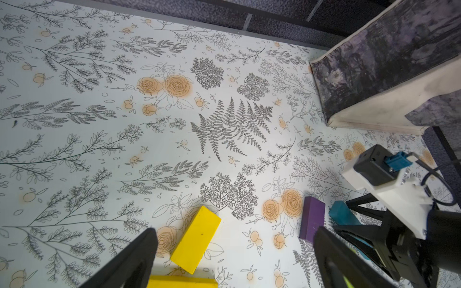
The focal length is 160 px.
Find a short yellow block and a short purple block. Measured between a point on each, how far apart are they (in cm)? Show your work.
Short yellow block: at (189, 251), depth ≈ 18.0 cm
Short purple block: at (312, 219), depth ≈ 24.4 cm
Difference in the image plane ≈ 16.9 cm
Depth difference = 24.4 - 18.0 = 6.4 cm
Total distance = √(difference in the image plane² + depth difference²) = √(16.9² + 6.4²) = 18.1 cm
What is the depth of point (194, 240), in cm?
18.5
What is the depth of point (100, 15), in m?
0.25
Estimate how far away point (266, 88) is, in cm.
31.9
